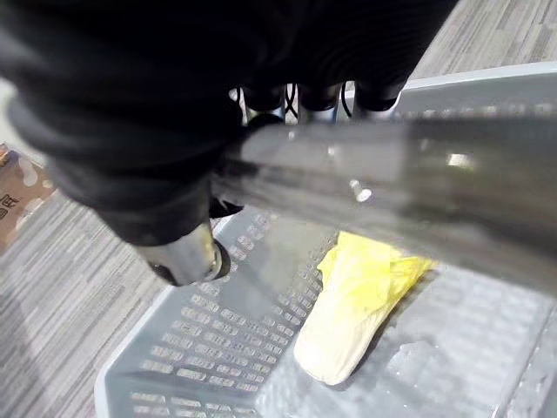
Question: Camera distance of point x=236, y=281 (cm)? Number only.
Answer: 25.6

Question: Give the depth of point x=197, y=355 relative to the camera. [cm] Number only.
Answer: 25.6

Question: Now find how far point x=532, y=217 is from point x=399, y=28. [cm] Number only.
Answer: 5.0

Question: What's the distance between point x=426, y=255 and point x=371, y=232 (cm)? Number only.
Answer: 1.3

Question: Along the viewing direction, how far away is point x=399, y=59 (cm)? Number only.
Answer: 7.1

Question: depth of point x=426, y=255
[cm] Number only.
Answer: 6.0

Question: Point x=399, y=28 closer than 4 cm to the lens?
Answer: nope

